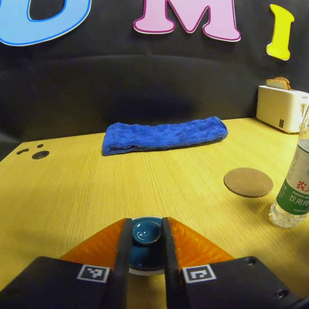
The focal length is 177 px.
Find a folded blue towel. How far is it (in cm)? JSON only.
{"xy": [165, 134], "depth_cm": 49.0}
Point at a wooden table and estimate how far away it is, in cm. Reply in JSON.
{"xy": [76, 188], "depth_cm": 30.7}
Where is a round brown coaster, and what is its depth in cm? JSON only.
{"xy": [248, 182], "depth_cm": 27.1}
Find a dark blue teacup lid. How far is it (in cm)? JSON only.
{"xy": [146, 252], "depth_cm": 11.1}
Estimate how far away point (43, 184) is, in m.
0.321
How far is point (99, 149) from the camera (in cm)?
47.6
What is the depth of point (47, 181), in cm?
33.2
